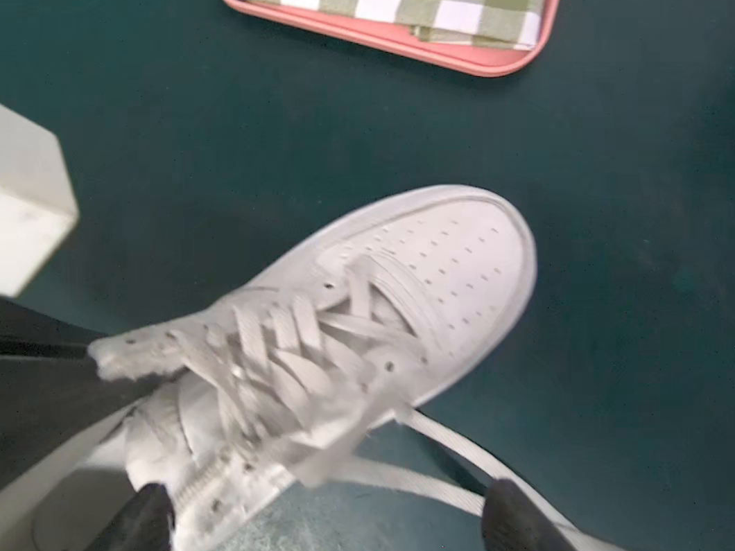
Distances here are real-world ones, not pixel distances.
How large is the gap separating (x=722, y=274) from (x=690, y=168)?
0.189ft

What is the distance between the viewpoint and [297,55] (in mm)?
298

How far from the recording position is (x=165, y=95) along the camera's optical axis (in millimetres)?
292

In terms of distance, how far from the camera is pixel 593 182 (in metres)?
0.288

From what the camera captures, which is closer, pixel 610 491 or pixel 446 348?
pixel 446 348

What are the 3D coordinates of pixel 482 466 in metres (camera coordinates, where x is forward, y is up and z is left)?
(0.261, -0.093, -0.058)

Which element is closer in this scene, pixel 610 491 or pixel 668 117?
pixel 610 491

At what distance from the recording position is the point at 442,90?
296 mm

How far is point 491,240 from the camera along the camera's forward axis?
0.229m

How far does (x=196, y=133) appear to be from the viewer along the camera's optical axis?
288 mm

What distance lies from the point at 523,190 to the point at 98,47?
0.295 m

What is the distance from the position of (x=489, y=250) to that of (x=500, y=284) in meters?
0.015

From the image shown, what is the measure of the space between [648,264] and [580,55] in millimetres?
125

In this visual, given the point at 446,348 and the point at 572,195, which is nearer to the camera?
the point at 446,348

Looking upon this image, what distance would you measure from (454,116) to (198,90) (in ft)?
0.546

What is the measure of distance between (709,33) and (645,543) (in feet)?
0.900

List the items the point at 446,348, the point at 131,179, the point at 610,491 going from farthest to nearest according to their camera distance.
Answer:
1. the point at 131,179
2. the point at 610,491
3. the point at 446,348

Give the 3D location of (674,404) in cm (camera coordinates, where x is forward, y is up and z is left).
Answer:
(26.9, -6.2, -15.7)

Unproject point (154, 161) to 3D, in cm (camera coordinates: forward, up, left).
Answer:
(28.5, 6.9, 13.8)

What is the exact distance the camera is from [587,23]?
30.4 centimetres

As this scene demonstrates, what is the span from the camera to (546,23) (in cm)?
28.9

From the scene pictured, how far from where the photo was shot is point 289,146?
288 mm

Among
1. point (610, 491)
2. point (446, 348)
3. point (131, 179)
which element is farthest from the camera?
point (131, 179)
